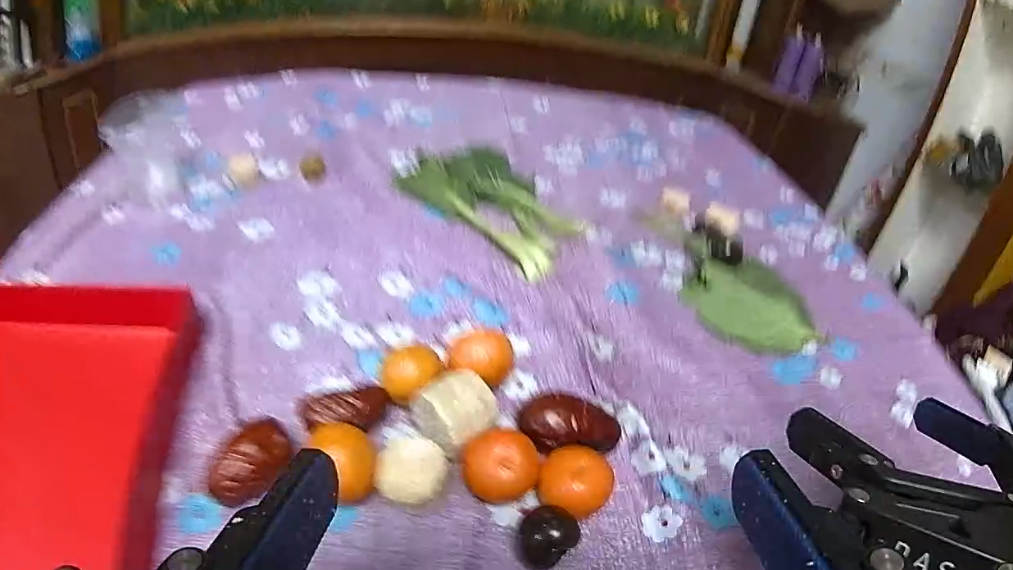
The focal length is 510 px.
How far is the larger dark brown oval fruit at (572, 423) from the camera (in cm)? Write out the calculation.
Physical size ≈ 5.1 cm
Edges: (515, 423), (619, 423)
Size in the image = 619 − 515 = 104 px
Depth = focal length × physical size / size in the image = 510 × 5.1 / 104 = 25.0 cm
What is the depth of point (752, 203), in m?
0.529
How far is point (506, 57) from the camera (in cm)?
122.2
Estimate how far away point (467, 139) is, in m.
0.520
